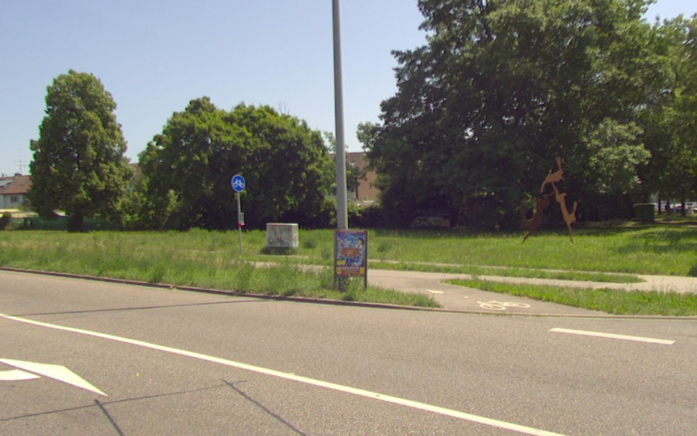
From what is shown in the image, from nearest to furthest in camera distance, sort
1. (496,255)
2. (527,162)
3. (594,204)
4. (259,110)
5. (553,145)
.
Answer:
1. (496,255)
2. (527,162)
3. (553,145)
4. (594,204)
5. (259,110)

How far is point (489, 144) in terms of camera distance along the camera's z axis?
38.1 metres

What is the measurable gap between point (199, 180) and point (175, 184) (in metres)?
2.85

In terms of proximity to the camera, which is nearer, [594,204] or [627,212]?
[594,204]

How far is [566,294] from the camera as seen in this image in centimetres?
1178

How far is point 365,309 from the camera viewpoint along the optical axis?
10.5 m

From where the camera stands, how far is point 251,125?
159 ft

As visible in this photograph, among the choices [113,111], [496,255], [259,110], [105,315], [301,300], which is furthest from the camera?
[113,111]

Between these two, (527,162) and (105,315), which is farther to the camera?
(527,162)

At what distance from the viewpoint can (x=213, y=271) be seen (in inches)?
573

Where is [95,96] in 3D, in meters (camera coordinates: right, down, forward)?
(-23.63, -11.05, 58.81)

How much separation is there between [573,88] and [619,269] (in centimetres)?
2693

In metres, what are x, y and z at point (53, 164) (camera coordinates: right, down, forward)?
(-26.82, -4.69, 57.37)

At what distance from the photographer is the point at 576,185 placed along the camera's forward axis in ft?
153

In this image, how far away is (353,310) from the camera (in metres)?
10.2

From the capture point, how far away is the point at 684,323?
8.73 metres

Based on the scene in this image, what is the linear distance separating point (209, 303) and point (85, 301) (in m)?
2.41

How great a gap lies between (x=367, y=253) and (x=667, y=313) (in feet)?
17.2

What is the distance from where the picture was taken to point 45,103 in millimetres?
58311

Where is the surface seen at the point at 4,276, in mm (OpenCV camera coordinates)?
(-9774, 1591, 17976)

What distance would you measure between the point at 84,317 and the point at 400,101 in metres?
34.4

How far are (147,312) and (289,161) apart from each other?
125ft

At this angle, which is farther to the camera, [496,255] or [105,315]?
[496,255]
